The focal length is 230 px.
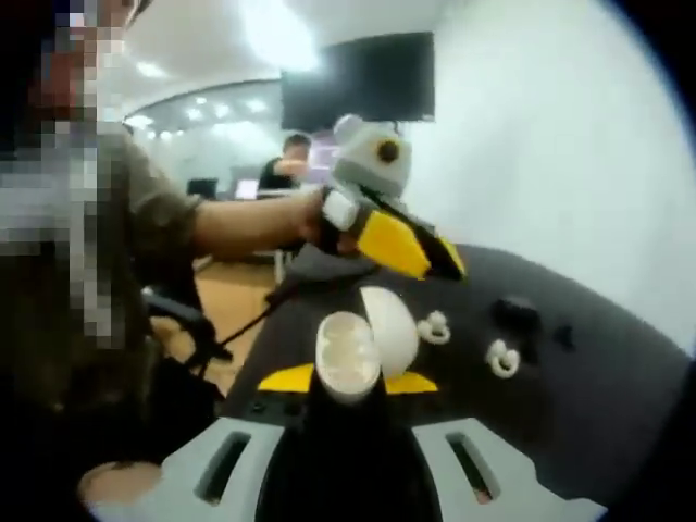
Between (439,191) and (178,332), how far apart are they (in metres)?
1.829

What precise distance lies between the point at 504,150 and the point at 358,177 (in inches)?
33.35

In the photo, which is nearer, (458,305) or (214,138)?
(458,305)

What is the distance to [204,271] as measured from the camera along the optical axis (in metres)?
2.164

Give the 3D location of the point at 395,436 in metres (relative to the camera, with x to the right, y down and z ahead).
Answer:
(0.015, 0.058, 0.058)

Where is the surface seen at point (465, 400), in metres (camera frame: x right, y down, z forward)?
(0.066, 0.079, 0.100)

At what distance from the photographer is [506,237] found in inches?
28.17

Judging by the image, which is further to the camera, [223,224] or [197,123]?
[197,123]

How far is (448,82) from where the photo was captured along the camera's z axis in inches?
38.69

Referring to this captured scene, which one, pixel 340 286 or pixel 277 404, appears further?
pixel 340 286

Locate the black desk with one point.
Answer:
[609, 381]

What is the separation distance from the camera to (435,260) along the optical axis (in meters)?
0.141

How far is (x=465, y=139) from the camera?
0.926 m

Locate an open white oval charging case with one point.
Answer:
(364, 336)

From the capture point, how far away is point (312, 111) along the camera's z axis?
2.367 ft

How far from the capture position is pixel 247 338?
124.7 cm

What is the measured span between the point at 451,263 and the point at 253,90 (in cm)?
301.1

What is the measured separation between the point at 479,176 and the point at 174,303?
117.1 cm

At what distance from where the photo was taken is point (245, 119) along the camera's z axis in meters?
2.132
